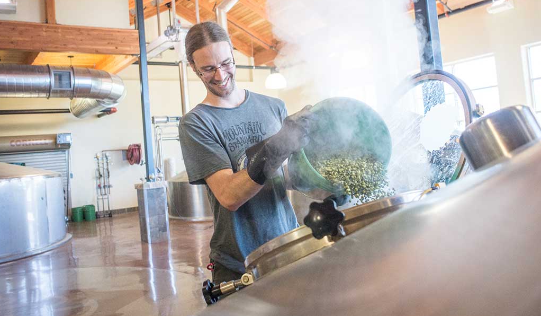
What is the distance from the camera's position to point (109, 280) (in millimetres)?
4313

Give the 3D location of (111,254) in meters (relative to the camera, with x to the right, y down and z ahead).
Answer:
(-1.94, 1.18, 5.50)

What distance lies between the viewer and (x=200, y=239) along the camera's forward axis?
610 centimetres

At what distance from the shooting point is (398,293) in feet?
1.76

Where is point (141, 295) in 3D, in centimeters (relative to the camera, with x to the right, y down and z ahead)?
(-107, 113, 371)

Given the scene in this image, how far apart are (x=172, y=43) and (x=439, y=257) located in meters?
6.87

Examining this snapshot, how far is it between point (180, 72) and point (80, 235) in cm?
320

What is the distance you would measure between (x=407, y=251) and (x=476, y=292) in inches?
3.5

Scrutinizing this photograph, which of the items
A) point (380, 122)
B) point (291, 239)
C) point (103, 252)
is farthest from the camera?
point (103, 252)

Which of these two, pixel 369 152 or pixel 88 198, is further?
pixel 88 198

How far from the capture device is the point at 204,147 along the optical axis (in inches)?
55.0

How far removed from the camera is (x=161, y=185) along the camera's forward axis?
6.05 metres

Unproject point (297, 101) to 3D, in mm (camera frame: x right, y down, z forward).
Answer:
(529, -1115, 8795)

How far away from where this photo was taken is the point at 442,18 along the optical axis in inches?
352

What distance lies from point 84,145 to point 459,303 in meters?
10.6

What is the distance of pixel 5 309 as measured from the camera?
3637 mm

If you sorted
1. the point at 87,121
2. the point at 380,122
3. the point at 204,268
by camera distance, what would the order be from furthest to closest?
the point at 87,121 > the point at 204,268 > the point at 380,122

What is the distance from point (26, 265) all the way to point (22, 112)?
5.00 metres

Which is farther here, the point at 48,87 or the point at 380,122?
the point at 48,87

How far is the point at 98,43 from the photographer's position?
6.41 m

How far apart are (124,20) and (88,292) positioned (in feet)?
14.6

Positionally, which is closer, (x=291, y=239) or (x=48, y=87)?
(x=291, y=239)

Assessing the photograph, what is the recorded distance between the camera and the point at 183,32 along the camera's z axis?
652 cm
